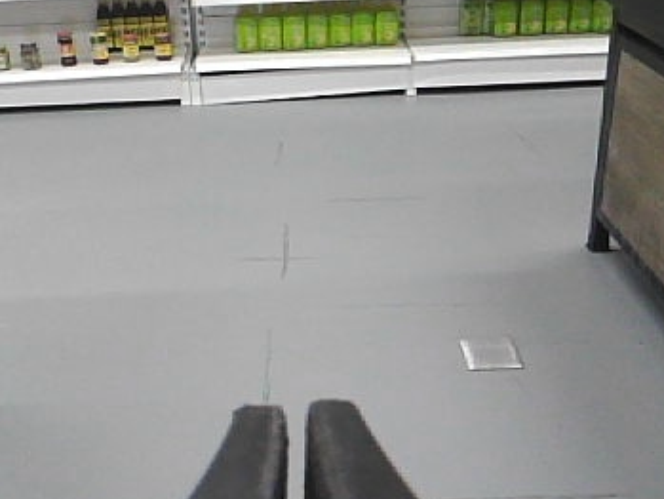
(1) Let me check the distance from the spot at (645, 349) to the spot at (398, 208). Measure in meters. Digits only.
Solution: 0.966
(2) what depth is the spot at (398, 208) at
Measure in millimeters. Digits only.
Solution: 2798
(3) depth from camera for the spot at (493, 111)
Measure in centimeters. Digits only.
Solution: 369.4
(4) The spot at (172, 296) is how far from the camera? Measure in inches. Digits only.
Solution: 91.0
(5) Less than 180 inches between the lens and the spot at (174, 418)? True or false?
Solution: True.
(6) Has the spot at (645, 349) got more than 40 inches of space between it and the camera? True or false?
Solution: True.
